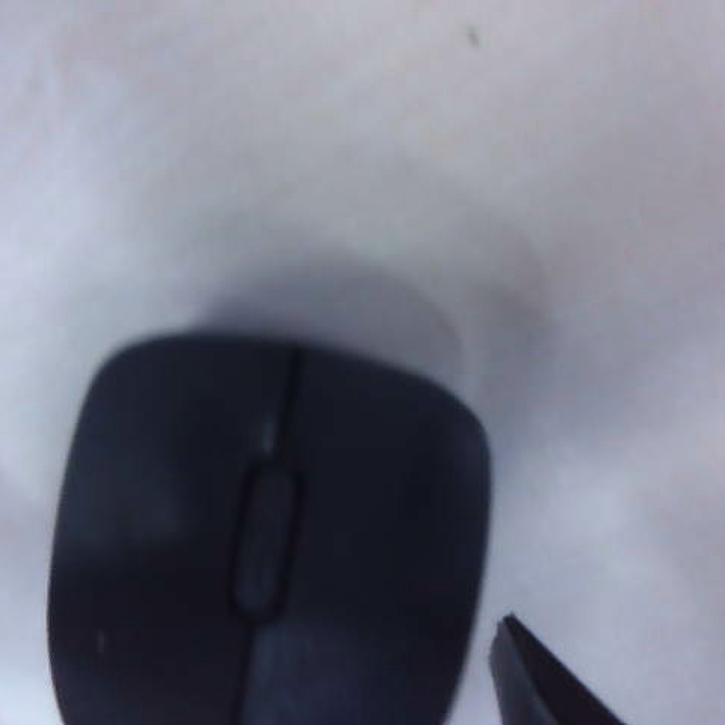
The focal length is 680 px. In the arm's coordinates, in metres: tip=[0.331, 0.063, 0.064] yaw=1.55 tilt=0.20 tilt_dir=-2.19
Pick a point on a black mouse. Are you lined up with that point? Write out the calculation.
Black mouse: at (266, 530)
Spot straight below the gripper: (229, 627)
Offset right in the picture ≈ 0.005 m
Offset up in the picture ≈ 0.014 m
Picture right, in the arm's axes = (cos(yaw), sin(yaw)) = (cos(1.55), sin(1.55)) = (0.021, 1.000)
Picture up, in the arm's axes = (-sin(yaw), cos(yaw)) = (-1.000, 0.021)
Move = offset right × picture right + offset up × picture up = 0.005 × (0.021, 1.000) + 0.014 × (-1.000, 0.021) = (-0.014, 0.005) m
Target = tip + move = (0.331, 0.063) + (-0.014, 0.005) = (0.317, 0.068) m
Distance to move = √((-0.014)² + 0.005²) = 0.015 m
Lined up (within 0.02 m)? 0.015 < 0.02, so yes
